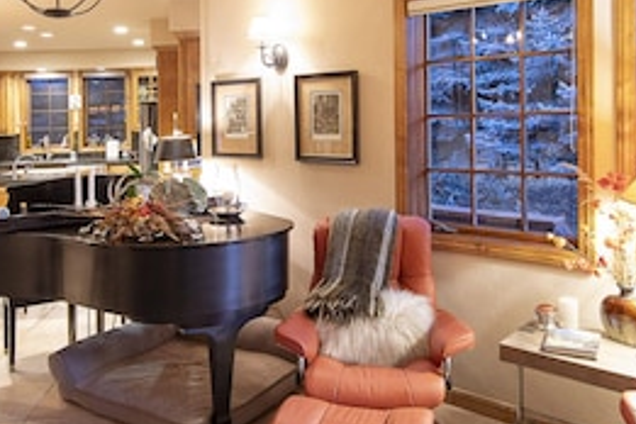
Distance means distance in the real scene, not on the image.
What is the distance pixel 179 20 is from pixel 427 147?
115 inches

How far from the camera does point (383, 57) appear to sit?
3376 millimetres

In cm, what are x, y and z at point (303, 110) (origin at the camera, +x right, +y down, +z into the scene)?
(-10, -64, 376)

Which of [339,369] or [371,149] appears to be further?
[371,149]

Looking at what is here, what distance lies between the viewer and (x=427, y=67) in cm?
335

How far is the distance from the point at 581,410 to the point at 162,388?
2.04 metres

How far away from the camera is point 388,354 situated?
263 centimetres

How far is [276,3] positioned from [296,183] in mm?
1175

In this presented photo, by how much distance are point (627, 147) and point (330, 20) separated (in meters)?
1.81

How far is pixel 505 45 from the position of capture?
3.07 metres

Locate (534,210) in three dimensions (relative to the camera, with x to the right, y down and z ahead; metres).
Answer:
(1.08, -0.01, 3.08)

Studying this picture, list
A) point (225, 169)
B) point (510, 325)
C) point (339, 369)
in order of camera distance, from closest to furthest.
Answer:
point (339, 369) → point (510, 325) → point (225, 169)

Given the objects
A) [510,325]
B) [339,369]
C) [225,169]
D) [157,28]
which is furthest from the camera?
[157,28]

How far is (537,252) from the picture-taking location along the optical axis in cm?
296

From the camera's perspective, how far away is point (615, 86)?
2.64 m

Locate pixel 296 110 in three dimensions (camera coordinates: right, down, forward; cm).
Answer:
(-15, -65, 380)

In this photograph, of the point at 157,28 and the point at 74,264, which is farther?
the point at 157,28

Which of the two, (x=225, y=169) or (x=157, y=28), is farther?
(x=157, y=28)

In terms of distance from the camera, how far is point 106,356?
354 cm

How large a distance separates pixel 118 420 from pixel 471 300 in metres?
1.90

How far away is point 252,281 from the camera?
2723mm

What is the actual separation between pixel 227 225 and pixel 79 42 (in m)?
5.94

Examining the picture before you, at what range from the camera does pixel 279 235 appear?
2876 mm
